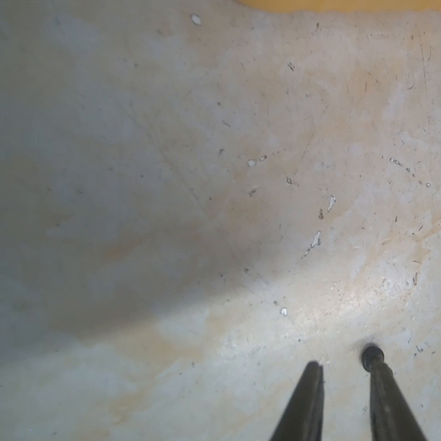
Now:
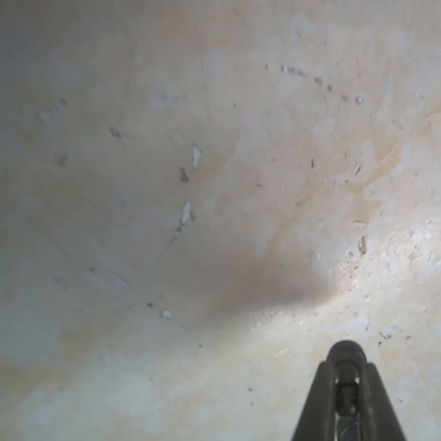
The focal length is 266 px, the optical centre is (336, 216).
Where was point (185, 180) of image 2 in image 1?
[321, 217]
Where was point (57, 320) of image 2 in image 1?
[212, 305]
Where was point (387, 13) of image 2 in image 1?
out of view
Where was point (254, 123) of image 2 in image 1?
[368, 188]
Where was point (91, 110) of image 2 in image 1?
[280, 164]
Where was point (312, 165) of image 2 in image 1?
[395, 220]
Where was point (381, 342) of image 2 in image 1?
[416, 354]
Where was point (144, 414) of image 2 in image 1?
[246, 395]
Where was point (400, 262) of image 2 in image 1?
[435, 294]
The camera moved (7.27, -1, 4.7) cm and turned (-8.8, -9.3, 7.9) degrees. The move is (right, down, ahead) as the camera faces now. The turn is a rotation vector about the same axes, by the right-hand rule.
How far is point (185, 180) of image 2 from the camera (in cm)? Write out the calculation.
Match in image 1: (321, 217)
Lens distortion: small
Corrected for the turn = (321, 217) rotated by (8.8, 9.3, -7.9) degrees = (362, 175)
Disparity in x = 362 − 185 = 177 px
Pixels from centre = 362 − 336 = 26 px
Depth = (focal length × move right − pixels from centre × move ahead) / disparity = (266 × 7.27 − 26 × 4.7) / 177 = (1933.82 − 122.2) / 177 = 1811.62 / 177 = 10.2 cm
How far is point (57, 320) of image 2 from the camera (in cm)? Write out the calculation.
Match in image 1: (212, 305)
Lens distortion: small, but non-square pixels can throw off triangulation
Depth ≈ 10.3 cm
